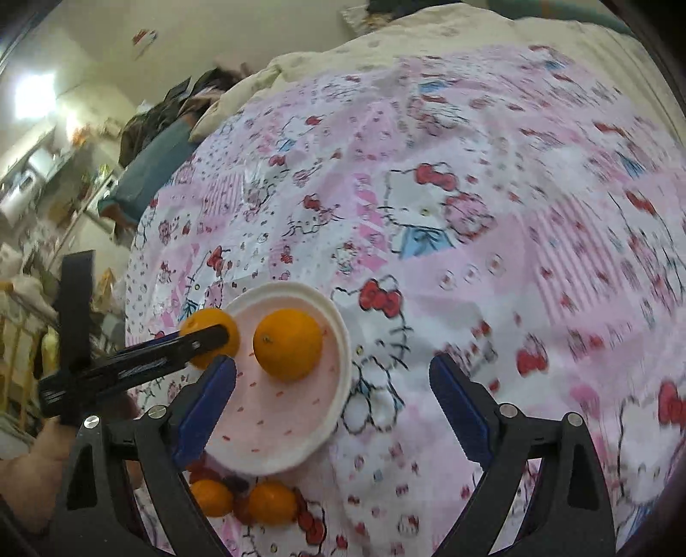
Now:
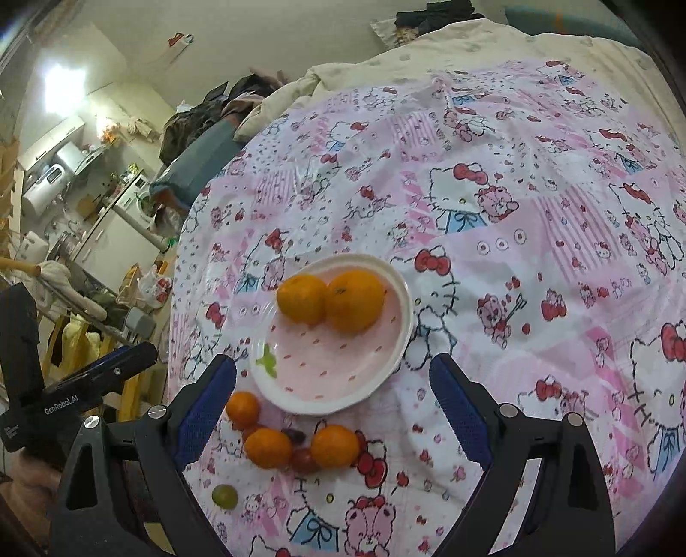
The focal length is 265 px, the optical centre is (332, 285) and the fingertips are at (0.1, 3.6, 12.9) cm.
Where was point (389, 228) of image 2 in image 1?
[333, 249]
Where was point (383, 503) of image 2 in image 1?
out of view
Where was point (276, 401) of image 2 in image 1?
[213, 452]
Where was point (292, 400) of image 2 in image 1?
[229, 452]
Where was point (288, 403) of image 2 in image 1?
[225, 455]
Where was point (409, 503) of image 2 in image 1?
out of view
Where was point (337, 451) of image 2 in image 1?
[277, 505]
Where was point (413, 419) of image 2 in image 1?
[348, 489]
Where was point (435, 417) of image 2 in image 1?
[372, 491]
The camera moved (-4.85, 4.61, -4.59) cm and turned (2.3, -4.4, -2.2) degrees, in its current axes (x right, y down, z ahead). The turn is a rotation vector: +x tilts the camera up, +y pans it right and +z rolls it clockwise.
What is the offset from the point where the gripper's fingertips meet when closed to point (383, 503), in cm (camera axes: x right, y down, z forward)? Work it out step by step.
In image 1: out of view, so can't triangulate
Estimated depth: about 15.8 cm
Right of the camera: about 4.2 cm
Down from the camera: about 17.8 cm
Offset = (right, down, depth) - fingertips = (4.2, 17.8, 15.8) - (0.1, 3.6, 12.9) = (4.1, 14.2, 2.9) cm
Between the fingers? no
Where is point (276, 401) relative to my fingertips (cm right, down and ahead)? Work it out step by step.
In image 1: (213, 452)
Lens distortion: too large to triangulate
Estimated depth: about 24.5 cm
Right of the camera: about -5.6 cm
Down from the camera: about 11.8 cm
Offset = (right, down, depth) - fingertips = (-5.6, 11.8, 24.5) - (0.1, 3.6, 12.9) = (-5.7, 8.2, 11.6) cm
Between the fingers? no
